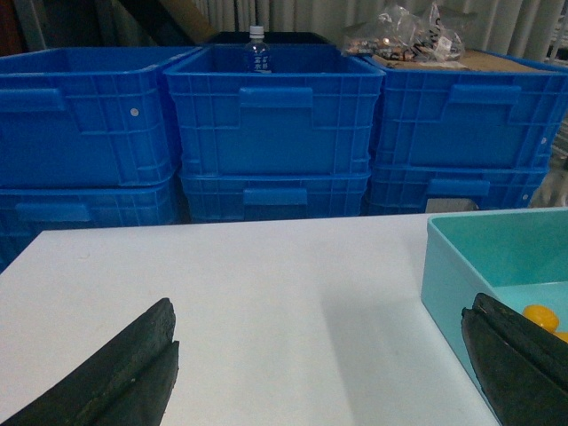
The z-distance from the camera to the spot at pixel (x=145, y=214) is 54.4 cm.
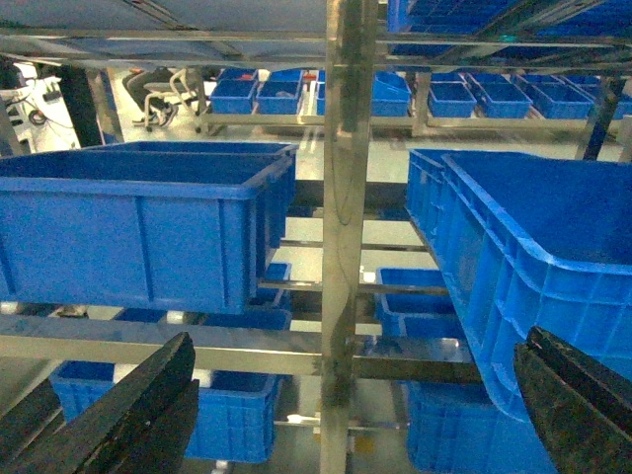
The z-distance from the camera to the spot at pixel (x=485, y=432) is 70.0 cm.
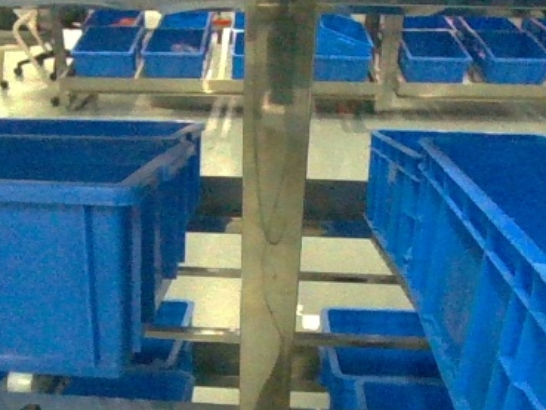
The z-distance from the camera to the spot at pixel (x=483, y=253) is 44.0 cm.
